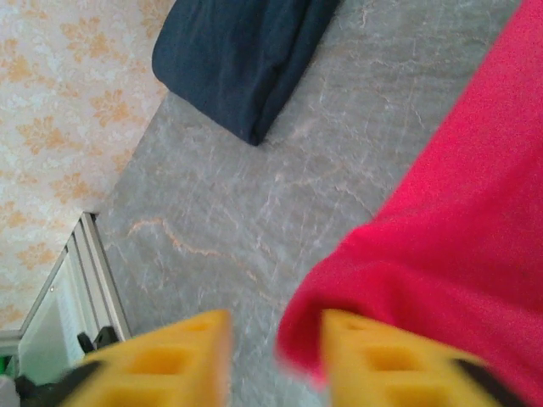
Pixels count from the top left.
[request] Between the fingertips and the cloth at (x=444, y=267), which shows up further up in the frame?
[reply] the cloth at (x=444, y=267)
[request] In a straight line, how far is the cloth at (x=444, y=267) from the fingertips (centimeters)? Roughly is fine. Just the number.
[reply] 10
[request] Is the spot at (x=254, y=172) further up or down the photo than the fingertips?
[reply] up
